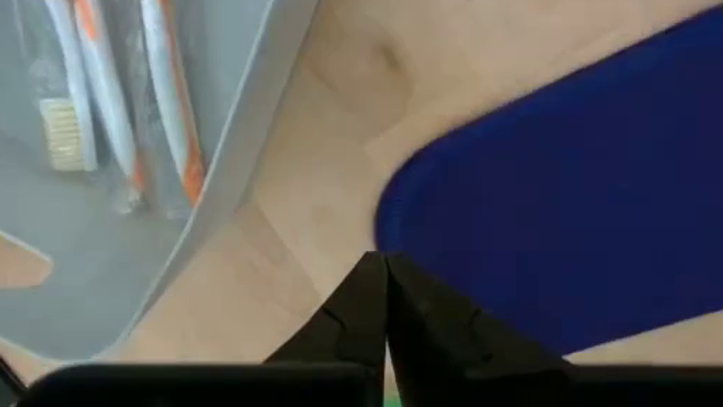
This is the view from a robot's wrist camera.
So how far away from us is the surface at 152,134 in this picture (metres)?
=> 0.174 metres
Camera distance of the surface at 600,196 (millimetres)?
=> 159 millimetres
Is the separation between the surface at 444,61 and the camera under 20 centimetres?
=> yep
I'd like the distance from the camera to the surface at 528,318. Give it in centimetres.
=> 17.5 centimetres
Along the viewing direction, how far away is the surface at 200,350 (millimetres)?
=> 207 millimetres
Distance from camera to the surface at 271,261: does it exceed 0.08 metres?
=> yep
